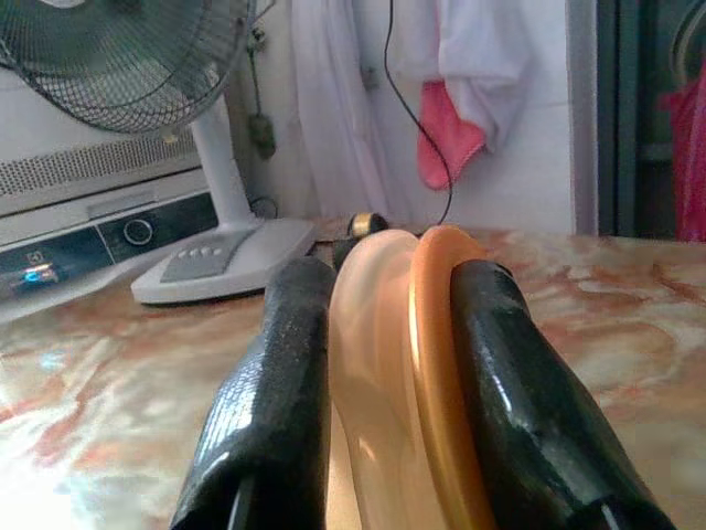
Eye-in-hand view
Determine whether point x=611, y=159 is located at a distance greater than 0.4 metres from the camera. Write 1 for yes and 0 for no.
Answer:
1
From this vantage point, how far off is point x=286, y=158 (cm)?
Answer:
Roughly 103.2 centimetres
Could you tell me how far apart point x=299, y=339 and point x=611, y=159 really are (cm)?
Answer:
Roughly 77.4 centimetres
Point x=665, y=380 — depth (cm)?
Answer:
Roughly 27.9 centimetres
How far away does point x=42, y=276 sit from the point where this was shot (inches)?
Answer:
Roughly 32.5 inches
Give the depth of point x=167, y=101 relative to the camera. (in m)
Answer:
Roughly 0.577 metres
